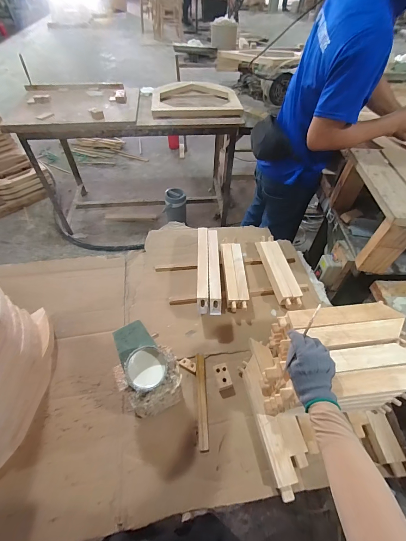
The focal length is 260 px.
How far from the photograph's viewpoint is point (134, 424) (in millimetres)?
616

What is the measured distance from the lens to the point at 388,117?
831mm

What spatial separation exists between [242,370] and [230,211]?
1838 mm

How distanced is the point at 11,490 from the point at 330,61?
133.0 cm

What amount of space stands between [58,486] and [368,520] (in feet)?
1.89

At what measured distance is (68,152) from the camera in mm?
2264

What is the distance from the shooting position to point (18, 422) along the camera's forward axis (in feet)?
1.96

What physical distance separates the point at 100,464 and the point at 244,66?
9.244 ft

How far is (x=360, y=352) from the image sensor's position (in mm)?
539

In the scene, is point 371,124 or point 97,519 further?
point 371,124

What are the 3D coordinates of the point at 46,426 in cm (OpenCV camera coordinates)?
(-37.0, 36.8, 61.8)

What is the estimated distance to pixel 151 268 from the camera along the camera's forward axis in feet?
2.99

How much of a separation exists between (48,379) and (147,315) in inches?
11.75

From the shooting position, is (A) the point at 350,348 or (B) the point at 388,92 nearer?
(A) the point at 350,348

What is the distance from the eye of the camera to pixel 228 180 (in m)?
1.82

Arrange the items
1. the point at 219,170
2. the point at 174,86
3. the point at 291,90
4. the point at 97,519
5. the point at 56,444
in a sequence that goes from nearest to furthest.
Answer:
the point at 97,519 < the point at 56,444 < the point at 291,90 < the point at 174,86 < the point at 219,170

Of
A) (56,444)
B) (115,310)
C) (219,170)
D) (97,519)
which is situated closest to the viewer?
(97,519)

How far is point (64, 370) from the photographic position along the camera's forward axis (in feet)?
2.29

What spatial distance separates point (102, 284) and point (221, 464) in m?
0.60

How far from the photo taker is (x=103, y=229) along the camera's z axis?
2.13 meters

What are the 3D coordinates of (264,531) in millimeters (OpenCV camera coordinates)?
(243, 1028, 1029)

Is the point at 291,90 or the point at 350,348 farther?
the point at 291,90

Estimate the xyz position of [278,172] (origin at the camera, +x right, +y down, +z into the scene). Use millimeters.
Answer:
(321, -420, 1116)
